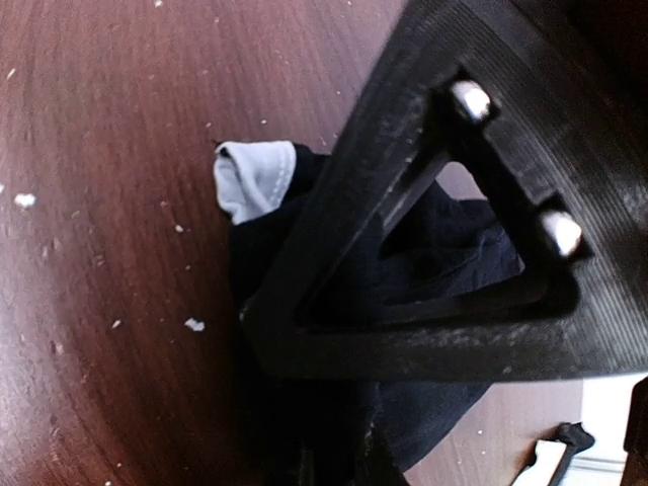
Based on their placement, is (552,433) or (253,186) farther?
(552,433)

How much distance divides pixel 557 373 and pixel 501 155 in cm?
2.9

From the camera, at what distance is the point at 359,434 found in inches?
2.70

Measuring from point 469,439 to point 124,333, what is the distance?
0.184 meters

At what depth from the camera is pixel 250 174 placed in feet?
0.285

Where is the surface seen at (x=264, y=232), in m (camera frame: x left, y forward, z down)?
(0.016, 0.082, -0.002)

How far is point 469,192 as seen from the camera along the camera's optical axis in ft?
0.571

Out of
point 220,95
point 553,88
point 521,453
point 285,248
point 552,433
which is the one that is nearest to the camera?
point 553,88

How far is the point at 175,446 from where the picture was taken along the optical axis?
0.069m

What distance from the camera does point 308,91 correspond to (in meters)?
0.108

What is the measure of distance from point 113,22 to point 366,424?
12.0 cm

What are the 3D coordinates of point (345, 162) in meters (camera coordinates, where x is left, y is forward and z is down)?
(-0.003, 0.054, -0.013)

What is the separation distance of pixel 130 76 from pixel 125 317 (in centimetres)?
5.9

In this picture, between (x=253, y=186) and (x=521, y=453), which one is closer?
(x=253, y=186)

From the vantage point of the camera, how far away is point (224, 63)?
89 mm

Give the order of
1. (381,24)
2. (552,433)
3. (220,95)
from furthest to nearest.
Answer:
(552,433), (381,24), (220,95)

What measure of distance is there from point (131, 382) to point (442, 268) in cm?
10.4

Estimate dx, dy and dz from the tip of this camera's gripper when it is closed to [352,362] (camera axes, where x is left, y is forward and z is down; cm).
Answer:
(-0.2, -3.5, -3.3)

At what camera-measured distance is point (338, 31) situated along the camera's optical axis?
122mm

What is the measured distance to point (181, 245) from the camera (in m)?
0.078

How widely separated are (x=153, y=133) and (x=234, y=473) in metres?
0.093

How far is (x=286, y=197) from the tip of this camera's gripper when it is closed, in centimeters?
6.8

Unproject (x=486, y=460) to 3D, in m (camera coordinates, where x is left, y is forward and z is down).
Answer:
(-0.104, 0.178, 0.145)

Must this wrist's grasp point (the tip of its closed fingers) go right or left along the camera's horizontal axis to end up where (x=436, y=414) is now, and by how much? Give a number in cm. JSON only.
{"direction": "right", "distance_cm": 4.6}

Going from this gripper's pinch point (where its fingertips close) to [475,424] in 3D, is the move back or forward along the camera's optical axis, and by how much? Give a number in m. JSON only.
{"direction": "forward", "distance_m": 0.074}

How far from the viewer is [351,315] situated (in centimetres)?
6.4
